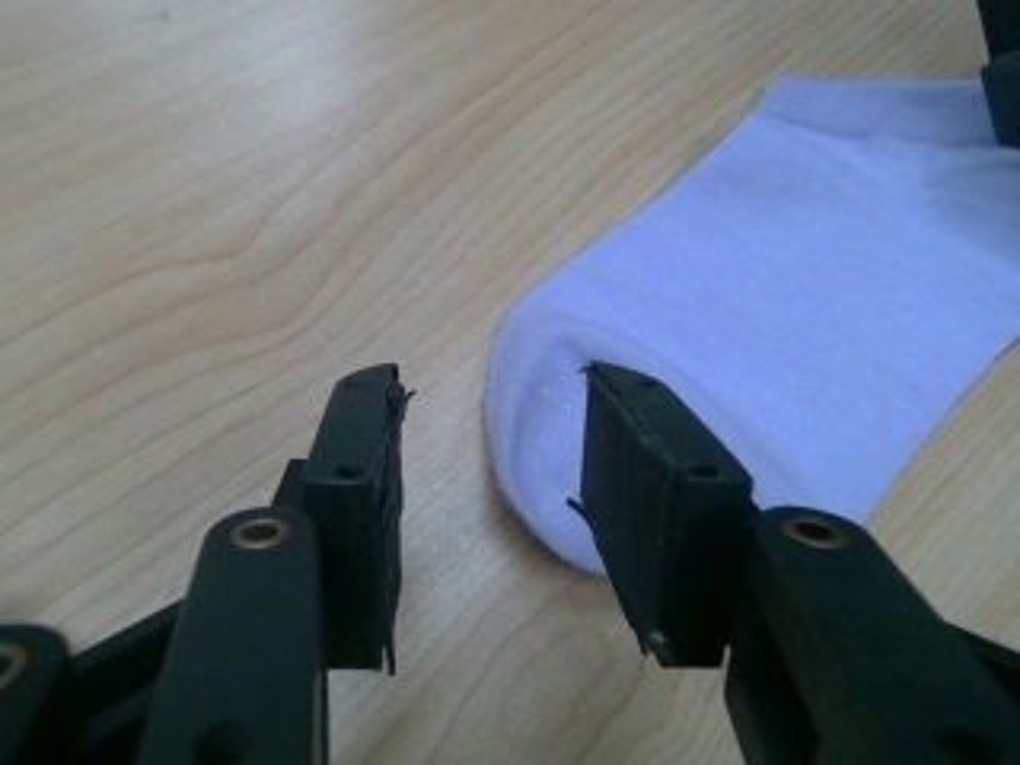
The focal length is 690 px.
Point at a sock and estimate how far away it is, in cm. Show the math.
Pixel: (827, 278)
Edges: (677, 184), (908, 456)
Apparent span = sqrt((908 - 677)^2 + (456 - 184)^2) = 357 px
Physical span: about 8.5 cm
Distance = focal length * physical span / apparent span = 690 * 8.5 / 357 = 16.4 cm
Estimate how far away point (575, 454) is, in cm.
13.2
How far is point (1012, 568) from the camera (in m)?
0.133
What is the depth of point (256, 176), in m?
0.183
